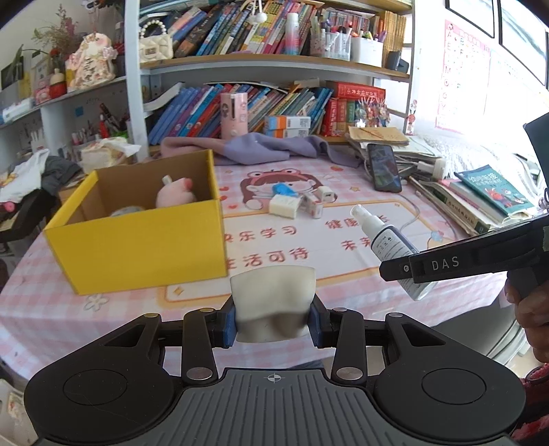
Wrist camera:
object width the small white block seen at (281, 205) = 2.2 inches
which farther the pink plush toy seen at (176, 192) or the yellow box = The pink plush toy
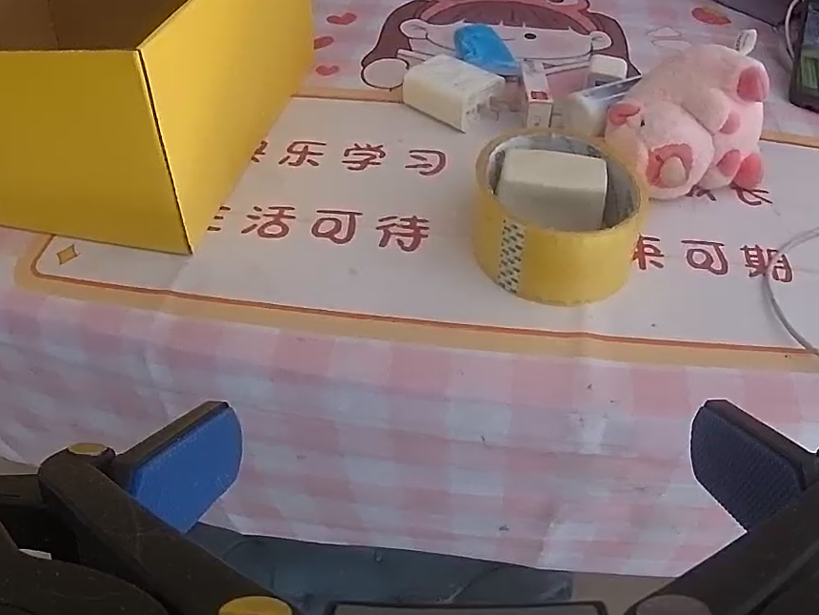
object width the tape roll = 3.0 inches
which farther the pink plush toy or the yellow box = The pink plush toy
